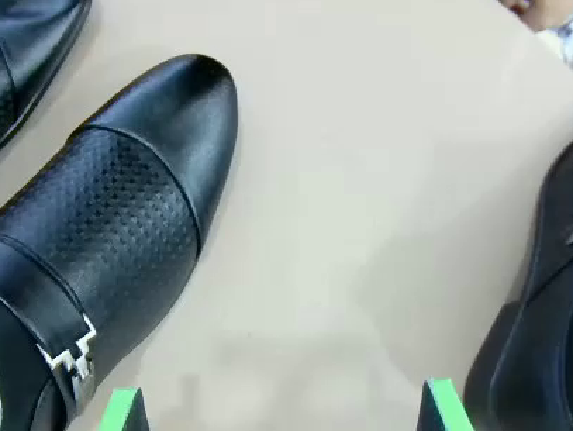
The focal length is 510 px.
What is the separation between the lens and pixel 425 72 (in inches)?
12.12

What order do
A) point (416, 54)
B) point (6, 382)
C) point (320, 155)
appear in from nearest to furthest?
point (6, 382) < point (320, 155) < point (416, 54)

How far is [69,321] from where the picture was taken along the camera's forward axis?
0.174m

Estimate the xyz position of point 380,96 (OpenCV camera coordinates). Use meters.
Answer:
(0.056, -0.072, 0.298)

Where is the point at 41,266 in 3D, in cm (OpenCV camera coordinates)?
(-9.3, 1.9, 17.8)

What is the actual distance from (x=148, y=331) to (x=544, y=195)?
251mm

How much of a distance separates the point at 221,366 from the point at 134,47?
0.186 m

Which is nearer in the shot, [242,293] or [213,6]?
[242,293]

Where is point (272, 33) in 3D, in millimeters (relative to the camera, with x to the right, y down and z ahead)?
(-8, -110, 295)

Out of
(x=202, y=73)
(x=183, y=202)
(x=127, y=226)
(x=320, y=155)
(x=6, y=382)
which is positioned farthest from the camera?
(x=320, y=155)

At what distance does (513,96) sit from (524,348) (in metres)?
0.172

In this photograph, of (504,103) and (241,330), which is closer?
(241,330)

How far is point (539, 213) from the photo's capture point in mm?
295

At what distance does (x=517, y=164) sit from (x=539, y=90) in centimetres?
6.5

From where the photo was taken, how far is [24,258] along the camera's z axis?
175mm

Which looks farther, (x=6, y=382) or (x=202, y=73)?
(x=202, y=73)

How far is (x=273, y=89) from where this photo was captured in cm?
28.7

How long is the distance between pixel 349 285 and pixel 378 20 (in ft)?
0.557

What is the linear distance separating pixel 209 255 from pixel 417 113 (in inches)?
5.92

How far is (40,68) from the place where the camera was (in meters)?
0.229

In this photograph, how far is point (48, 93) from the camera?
26.5cm

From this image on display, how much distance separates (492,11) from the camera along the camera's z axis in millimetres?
332

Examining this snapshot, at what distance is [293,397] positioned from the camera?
9.91 inches
